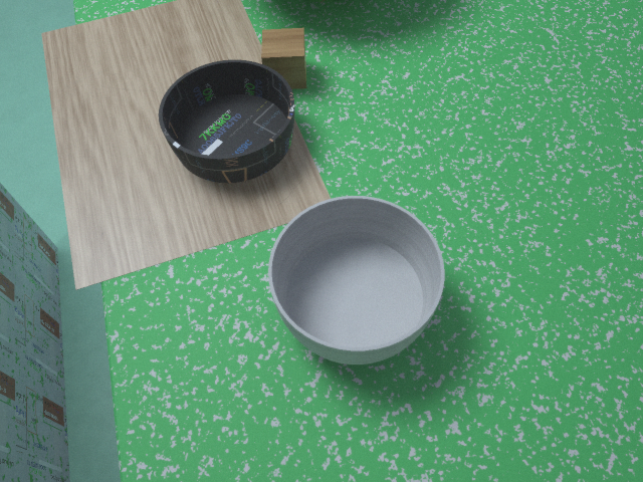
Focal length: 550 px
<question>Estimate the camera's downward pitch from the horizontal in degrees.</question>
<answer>59°</answer>
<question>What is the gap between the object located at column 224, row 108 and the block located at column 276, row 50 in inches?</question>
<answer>0.2 inches</answer>
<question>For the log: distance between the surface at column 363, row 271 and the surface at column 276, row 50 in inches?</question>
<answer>8.7 inches</answer>
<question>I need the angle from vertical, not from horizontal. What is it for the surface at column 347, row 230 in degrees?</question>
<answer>15°</answer>
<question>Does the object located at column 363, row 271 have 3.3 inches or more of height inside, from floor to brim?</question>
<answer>Nope</answer>
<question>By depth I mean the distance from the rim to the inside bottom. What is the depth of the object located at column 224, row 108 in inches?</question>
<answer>1.3 inches</answer>
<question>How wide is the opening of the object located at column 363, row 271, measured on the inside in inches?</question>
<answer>4.4 inches</answer>
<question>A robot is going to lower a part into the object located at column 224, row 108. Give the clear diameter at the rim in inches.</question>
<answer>4.2 inches</answer>
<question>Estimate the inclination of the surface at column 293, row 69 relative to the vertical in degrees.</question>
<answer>0°</answer>
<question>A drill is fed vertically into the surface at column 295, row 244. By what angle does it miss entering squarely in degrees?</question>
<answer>81°</answer>
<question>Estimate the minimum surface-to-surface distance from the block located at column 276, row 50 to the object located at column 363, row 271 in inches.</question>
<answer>6.5 inches</answer>
